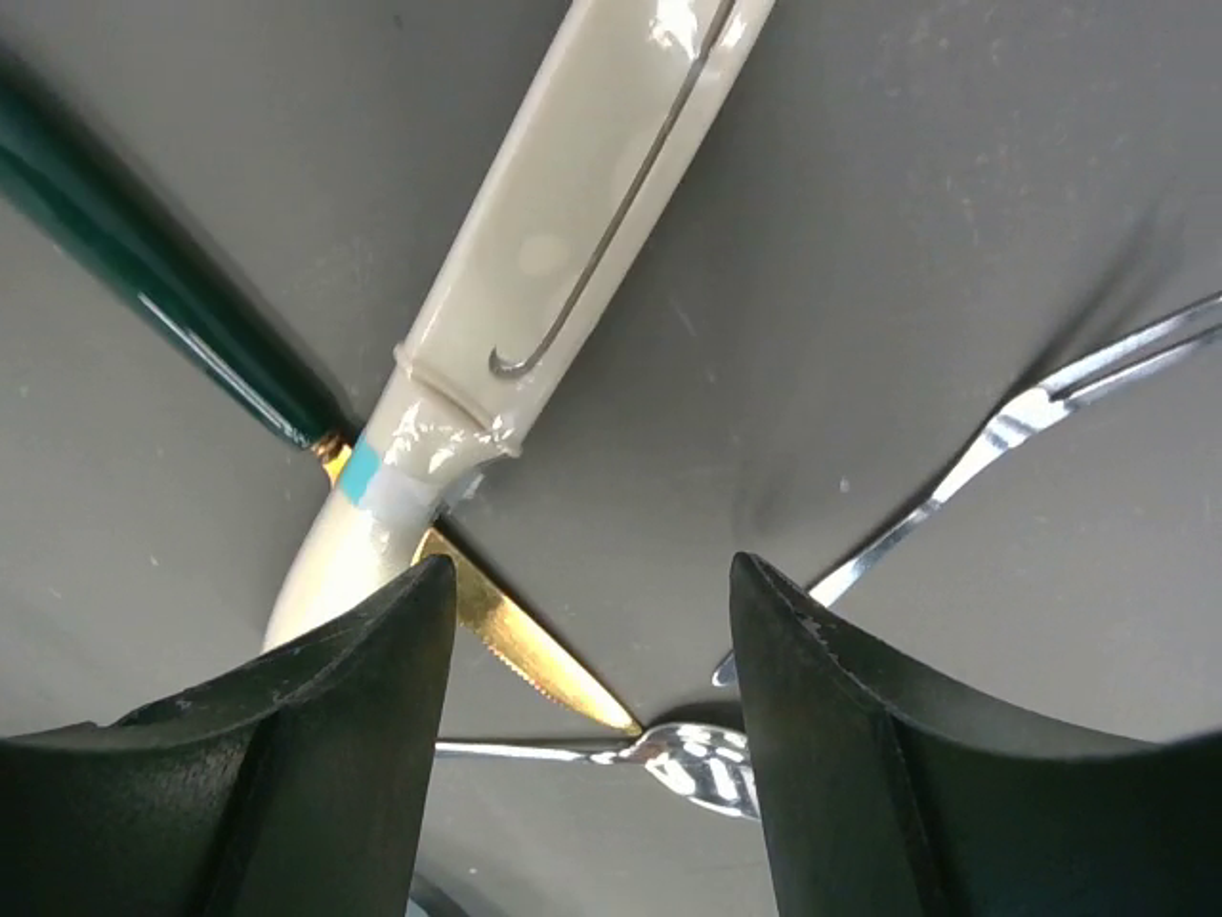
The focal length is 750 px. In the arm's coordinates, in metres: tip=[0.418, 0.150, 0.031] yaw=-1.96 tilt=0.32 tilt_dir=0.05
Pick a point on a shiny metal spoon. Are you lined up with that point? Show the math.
Shiny metal spoon: pixel (701, 763)
Where the gripper would land: (601, 526)
Offset right in the picture: about 0.028 m
Offset up in the picture: about -0.084 m
Picture right, in the arm's axes = (cos(yaw), sin(yaw)) = (cos(-1.96), sin(-1.96)) = (-0.379, -0.925)
Picture up, in the arm's axes = (-sin(yaw), cos(yaw)) = (0.925, -0.379)
Move = offset right * picture right + offset up * picture up = 0.028 * (-0.379, -0.925) + (-0.084) * (0.925, -0.379) = (-0.088, 0.006) m
New position = tip + move = (0.418, 0.150) + (-0.088, 0.006) = (0.330, 0.156) m
Length of the move = sqrt((-0.088)^2 + 0.006^2) = 0.088 m
Lined up (within 0.02 m)? 0.088 >= 0.02, so no
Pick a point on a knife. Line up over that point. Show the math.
Knife: pixel (62, 180)
Where the gripper would land: (601, 526)
Offset right in the picture: about -0.087 m
Offset up in the picture: about 0.070 m
Picture right, in the arm's axes = (cos(yaw), sin(yaw)) = (cos(-1.96), sin(-1.96)) = (-0.379, -0.925)
Picture up, in the arm's axes = (-sin(yaw), cos(yaw)) = (0.925, -0.379)
Move = offset right * picture right + offset up * picture up = -0.087 * (-0.379, -0.925) + 0.070 * (0.925, -0.379) = (0.098, 0.054) m
New position = tip + move = (0.418, 0.150) + (0.098, 0.054) = (0.516, 0.204) m
Length of the move = sqrt(0.098^2 + 0.054^2) = 0.112 m
Lined up before the move (within 0.02 m)? 0.112 >= 0.02, so no
